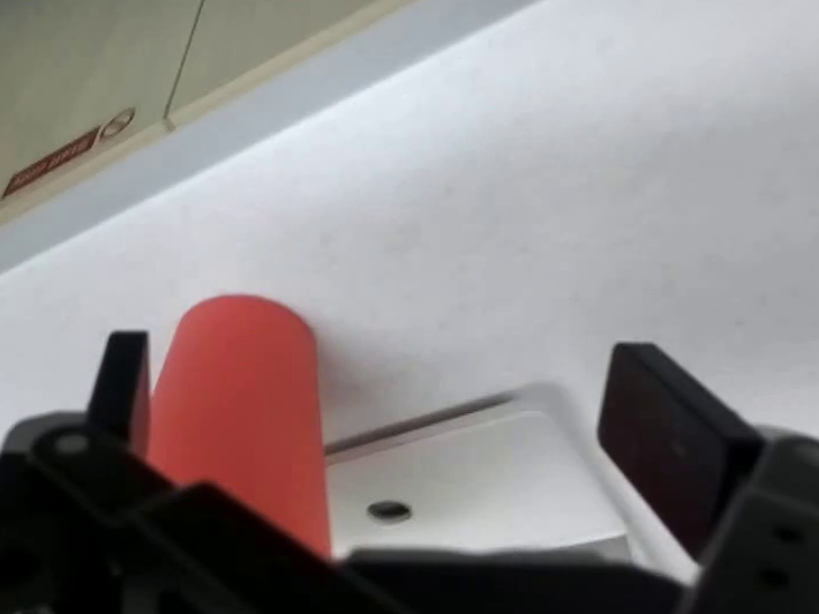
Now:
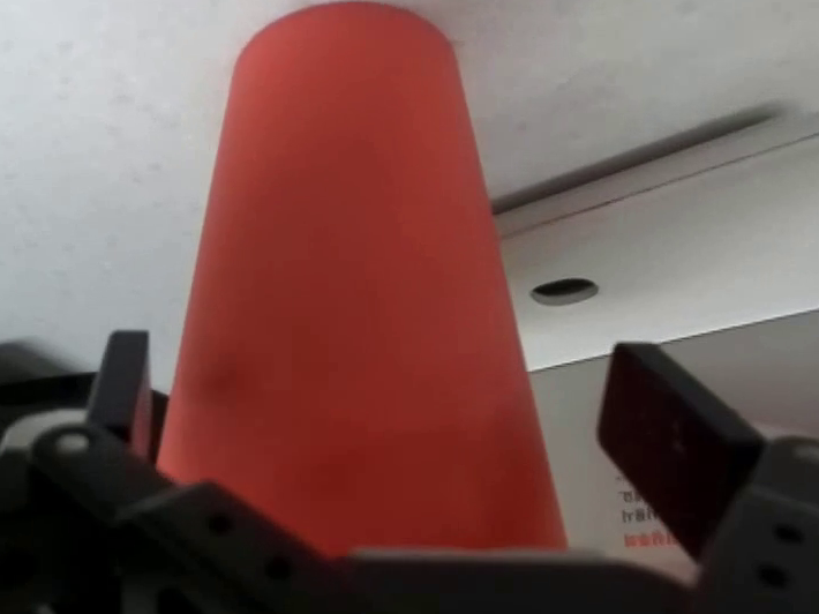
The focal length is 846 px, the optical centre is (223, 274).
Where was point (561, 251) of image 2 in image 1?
[382, 479]
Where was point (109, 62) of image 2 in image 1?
[100, 310]
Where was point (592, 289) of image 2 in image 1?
[408, 513]
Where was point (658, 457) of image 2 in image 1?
on the gripper
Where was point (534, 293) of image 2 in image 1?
[369, 512]
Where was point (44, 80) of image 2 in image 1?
[56, 315]
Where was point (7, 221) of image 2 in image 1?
out of view
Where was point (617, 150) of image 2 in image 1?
[417, 413]
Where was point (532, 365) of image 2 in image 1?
hidden
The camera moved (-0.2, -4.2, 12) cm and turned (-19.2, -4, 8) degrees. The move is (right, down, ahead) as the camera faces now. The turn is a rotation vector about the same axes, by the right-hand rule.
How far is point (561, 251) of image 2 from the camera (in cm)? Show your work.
Same point in image 1: (382, 479)
Lens distortion: small
With the camera's turn undone = (382, 479) rotated by (19.2, 4, -8) degrees = (448, 165)
Parallax in x = 448 − 561 = -113 px
Pixels from centre = 448 − 223 = 225 px
Depth = (focal length × move right − pixels from centre × move ahead) / parallax = (846 × (-0.2) − 225 × 12) / (-113) = (-169.2 − 2700) / (-113) = -2869.2 / (-113) = 25.4 cm
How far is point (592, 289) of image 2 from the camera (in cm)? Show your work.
Same point in image 1: (408, 513)
Lens distortion: small
With the camera's turn undone = (408, 513) rotated by (19.2, 4, -8) degrees = (476, 194)
Parallax in x = 476 − 592 = -116 px
Pixels from centre = 476 − 223 = 253 px
Depth = (focal length × move right − pixels from centre × move ahead) / parallax = (846 × (-0.2) − 253 × 12) / (-116) = (-169.2 − 3036) / (-116) = -3205.2 / (-116) = 27.6 cm
